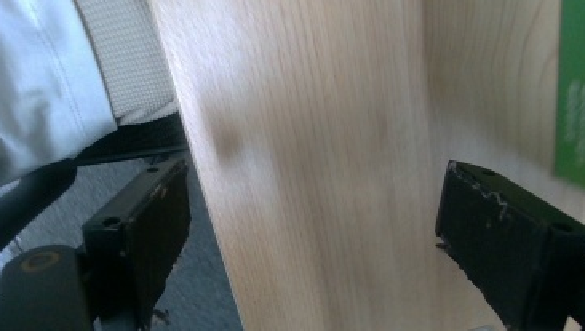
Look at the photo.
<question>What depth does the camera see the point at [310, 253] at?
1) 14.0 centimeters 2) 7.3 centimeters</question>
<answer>1) 14.0 centimeters</answer>
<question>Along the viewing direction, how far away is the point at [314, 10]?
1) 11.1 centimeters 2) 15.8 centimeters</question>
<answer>1) 11.1 centimeters</answer>
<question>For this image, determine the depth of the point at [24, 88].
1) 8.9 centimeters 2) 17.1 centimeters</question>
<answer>2) 17.1 centimeters</answer>
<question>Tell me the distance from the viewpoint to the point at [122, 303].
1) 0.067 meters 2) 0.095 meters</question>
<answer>1) 0.067 meters</answer>
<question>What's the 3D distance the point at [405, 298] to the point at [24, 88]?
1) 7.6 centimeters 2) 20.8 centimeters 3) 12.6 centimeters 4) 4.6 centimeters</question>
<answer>2) 20.8 centimeters</answer>
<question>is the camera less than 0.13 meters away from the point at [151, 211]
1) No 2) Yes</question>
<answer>2) Yes</answer>
